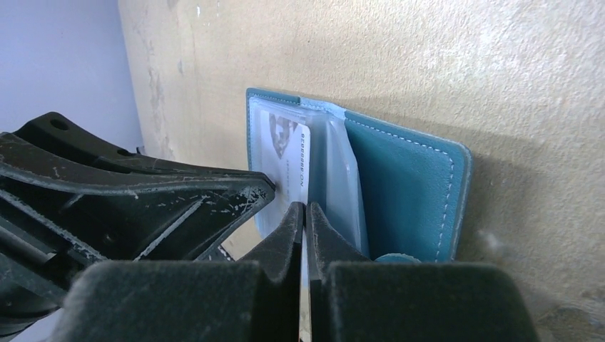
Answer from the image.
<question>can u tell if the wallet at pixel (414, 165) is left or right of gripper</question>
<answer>Right.</answer>
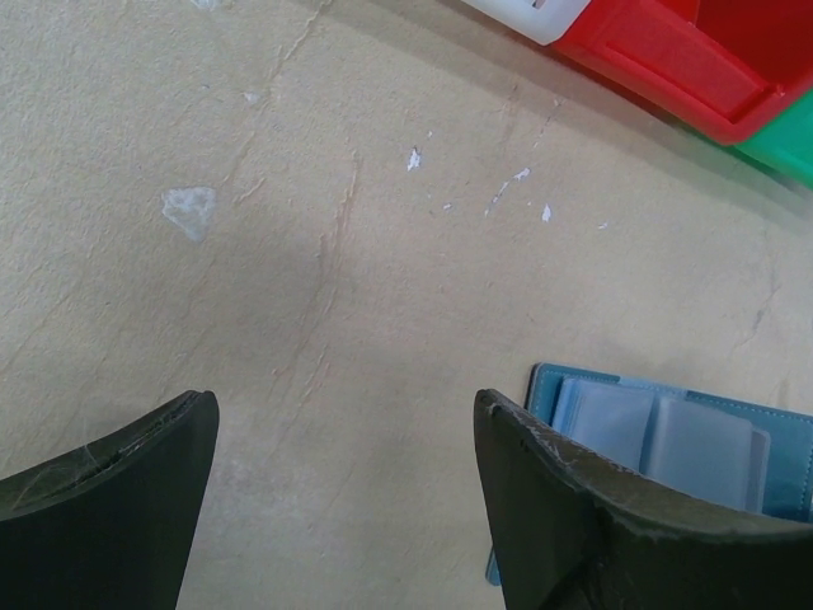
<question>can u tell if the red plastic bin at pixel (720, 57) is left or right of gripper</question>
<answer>Right.</answer>
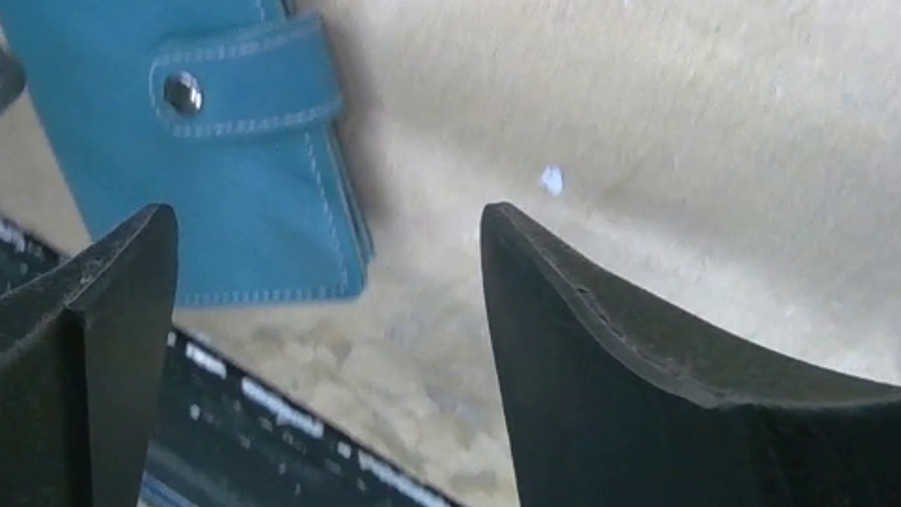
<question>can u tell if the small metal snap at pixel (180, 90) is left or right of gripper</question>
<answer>Left.</answer>
